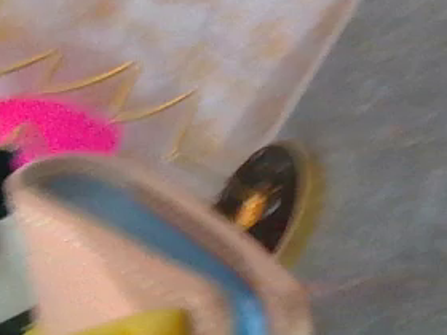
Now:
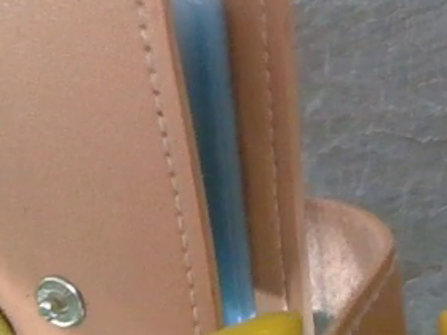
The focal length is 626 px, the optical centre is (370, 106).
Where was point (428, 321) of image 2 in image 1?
out of view
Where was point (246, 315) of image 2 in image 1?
moved
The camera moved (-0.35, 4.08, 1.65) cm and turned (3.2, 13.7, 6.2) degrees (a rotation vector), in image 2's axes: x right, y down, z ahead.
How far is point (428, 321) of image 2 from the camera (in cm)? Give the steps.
Match in image 1: out of view, so can't triangulate
Estimated depth: about 33.6 cm
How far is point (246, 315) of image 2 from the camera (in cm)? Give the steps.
Match in image 1: it moved, so can't triangulate
Estimated depth: about 10.3 cm
